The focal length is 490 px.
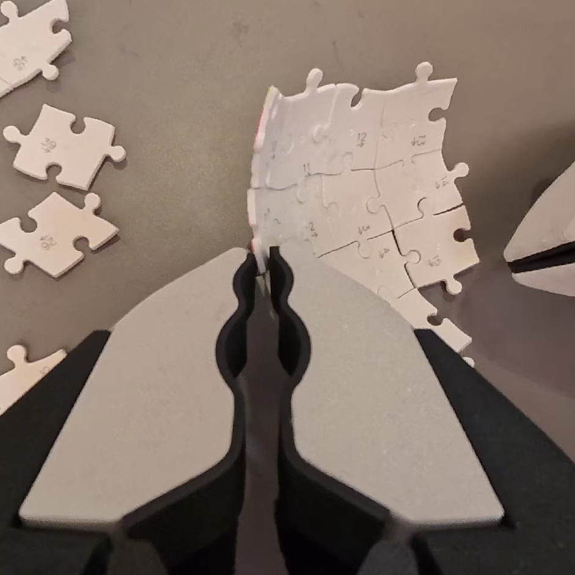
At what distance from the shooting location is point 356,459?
7.1cm

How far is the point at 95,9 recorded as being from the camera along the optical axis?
189mm

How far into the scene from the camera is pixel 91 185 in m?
0.177

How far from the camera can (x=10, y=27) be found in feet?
0.583

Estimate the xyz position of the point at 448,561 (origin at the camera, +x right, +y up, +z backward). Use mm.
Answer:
(19, -33, -60)

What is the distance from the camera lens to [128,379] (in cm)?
8.3

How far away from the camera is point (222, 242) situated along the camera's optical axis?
183 mm

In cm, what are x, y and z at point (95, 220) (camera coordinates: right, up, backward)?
(-6.9, 2.4, -17.3)

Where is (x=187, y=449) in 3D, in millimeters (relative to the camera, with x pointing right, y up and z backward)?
(-15, -23, -71)

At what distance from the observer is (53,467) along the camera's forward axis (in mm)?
68

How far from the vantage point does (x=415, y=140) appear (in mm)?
186

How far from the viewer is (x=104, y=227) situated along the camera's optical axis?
6.80 inches
